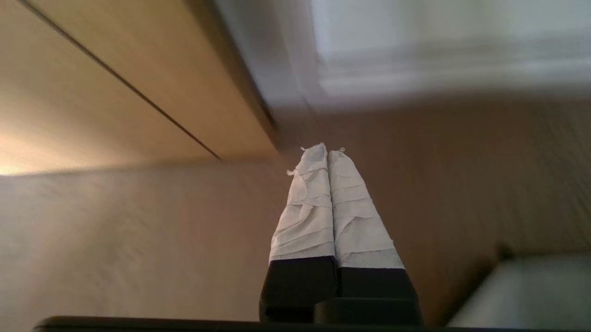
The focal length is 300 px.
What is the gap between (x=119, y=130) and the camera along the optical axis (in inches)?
23.88

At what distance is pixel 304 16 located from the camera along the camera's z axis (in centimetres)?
50.3

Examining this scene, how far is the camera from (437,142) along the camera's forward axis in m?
0.748

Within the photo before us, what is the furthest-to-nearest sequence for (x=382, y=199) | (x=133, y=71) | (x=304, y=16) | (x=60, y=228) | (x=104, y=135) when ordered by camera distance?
(x=60, y=228), (x=382, y=199), (x=104, y=135), (x=304, y=16), (x=133, y=71)

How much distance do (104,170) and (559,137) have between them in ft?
3.902

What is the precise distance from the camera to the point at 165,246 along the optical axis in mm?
768

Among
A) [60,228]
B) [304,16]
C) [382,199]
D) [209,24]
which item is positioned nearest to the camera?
[209,24]

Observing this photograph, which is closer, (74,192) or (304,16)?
(304,16)

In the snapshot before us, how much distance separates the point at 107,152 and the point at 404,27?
2.644 feet

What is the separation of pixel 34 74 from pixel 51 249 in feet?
1.968

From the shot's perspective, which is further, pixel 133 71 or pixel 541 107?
pixel 541 107

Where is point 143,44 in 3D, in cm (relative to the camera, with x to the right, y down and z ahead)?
(-19.4, -15.9, 37.6)

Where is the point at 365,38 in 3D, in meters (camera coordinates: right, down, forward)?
(0.178, -0.341, 0.770)

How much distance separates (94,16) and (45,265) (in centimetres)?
77.8

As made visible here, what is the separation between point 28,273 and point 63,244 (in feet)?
0.371

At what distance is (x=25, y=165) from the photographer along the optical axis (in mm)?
799

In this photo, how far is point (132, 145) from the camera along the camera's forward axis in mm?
684

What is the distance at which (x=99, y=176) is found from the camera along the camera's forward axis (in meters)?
0.851

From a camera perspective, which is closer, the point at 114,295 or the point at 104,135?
the point at 104,135

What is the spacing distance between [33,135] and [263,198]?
1.658 ft

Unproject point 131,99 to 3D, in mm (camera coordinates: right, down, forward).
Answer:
(-276, -119, 499)

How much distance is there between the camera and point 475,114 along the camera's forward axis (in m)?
0.755

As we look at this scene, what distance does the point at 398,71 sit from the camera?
29.08 inches
